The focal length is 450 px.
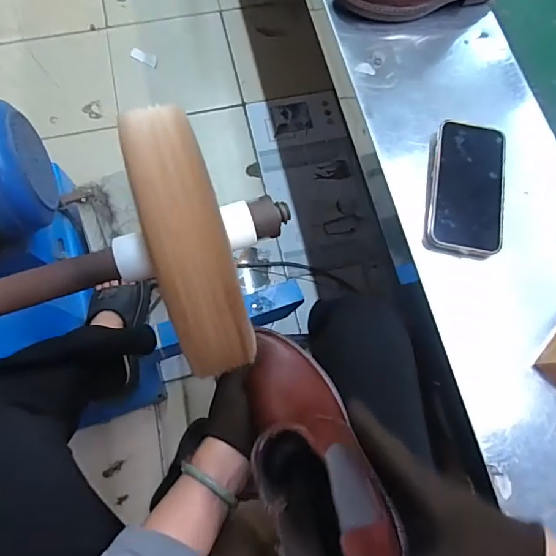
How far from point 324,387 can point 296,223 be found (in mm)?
866

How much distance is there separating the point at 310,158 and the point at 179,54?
0.59m

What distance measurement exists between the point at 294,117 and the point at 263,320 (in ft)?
2.77

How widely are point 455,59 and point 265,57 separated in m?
1.07

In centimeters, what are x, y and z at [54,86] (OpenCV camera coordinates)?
(-73.6, -63.3, 139.4)

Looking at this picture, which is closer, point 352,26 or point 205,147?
point 352,26

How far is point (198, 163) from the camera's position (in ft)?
1.06

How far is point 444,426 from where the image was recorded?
495 millimetres

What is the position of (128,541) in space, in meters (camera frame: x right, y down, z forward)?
(-0.120, 0.207, 0.370)

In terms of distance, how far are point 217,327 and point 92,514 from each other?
21.8 cm

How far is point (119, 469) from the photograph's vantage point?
1.11 meters

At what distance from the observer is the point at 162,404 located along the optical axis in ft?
3.81

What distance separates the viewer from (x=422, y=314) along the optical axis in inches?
19.89

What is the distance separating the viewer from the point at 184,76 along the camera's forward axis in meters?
1.42

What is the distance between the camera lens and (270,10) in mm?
1548

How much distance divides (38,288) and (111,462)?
0.83 meters

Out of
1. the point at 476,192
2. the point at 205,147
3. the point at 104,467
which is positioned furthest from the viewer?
the point at 205,147

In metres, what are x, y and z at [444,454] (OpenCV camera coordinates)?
(0.173, 0.182, 0.493)

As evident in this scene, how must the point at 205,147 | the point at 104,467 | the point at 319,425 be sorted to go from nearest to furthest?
1. the point at 319,425
2. the point at 104,467
3. the point at 205,147

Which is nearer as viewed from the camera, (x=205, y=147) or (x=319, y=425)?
(x=319, y=425)

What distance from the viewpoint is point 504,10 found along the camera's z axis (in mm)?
667

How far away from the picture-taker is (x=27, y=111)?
1360mm

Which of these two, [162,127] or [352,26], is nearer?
[162,127]
